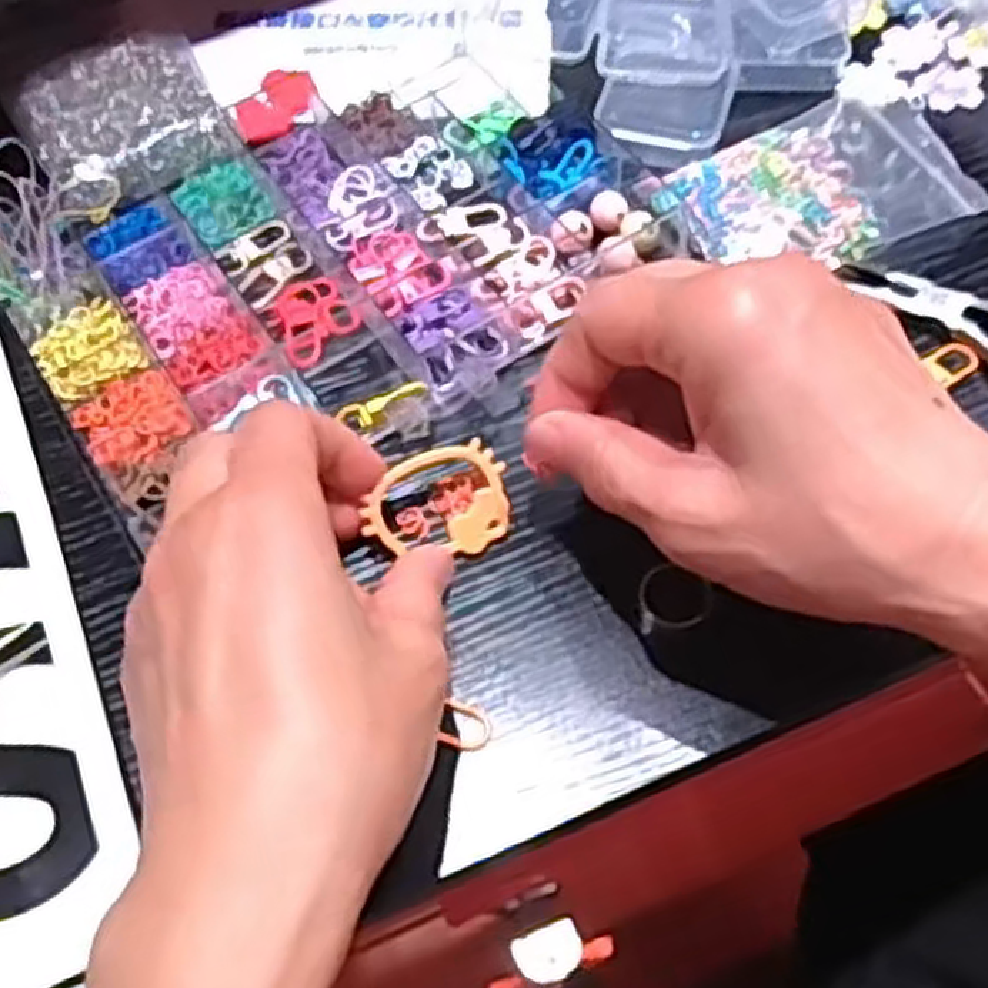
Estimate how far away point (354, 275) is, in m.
0.378
